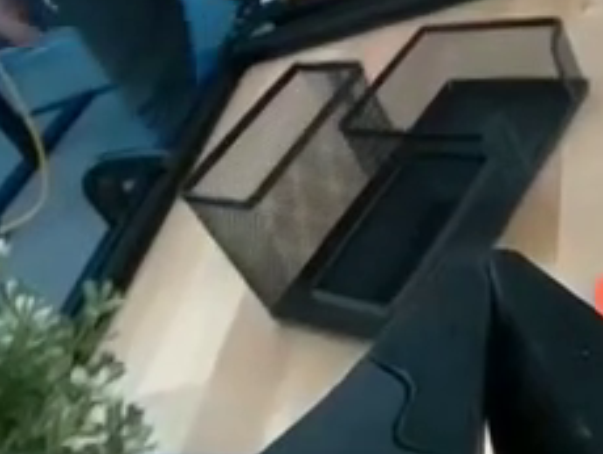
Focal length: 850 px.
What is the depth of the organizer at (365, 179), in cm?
47.7
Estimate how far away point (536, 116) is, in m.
0.501
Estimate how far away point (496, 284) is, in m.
0.096
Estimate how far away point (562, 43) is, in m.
0.491
